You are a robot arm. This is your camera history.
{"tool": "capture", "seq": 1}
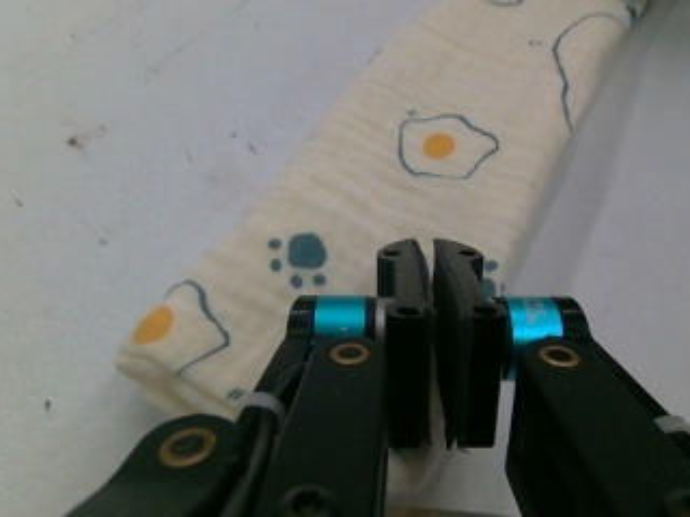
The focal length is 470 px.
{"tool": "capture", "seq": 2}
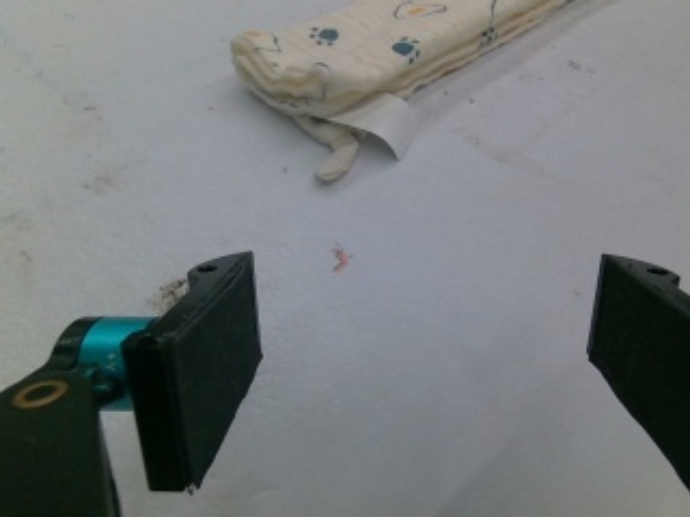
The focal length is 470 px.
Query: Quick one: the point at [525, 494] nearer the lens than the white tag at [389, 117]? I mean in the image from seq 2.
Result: yes
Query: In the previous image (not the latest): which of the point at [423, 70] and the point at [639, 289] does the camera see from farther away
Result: point at [423, 70]
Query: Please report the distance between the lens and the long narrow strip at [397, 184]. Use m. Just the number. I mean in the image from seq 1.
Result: 0.127
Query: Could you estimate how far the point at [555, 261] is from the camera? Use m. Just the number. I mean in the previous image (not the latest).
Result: 0.142
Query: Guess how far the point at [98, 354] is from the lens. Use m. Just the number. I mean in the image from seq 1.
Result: 0.127
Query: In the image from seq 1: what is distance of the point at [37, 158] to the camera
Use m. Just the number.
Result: 0.160
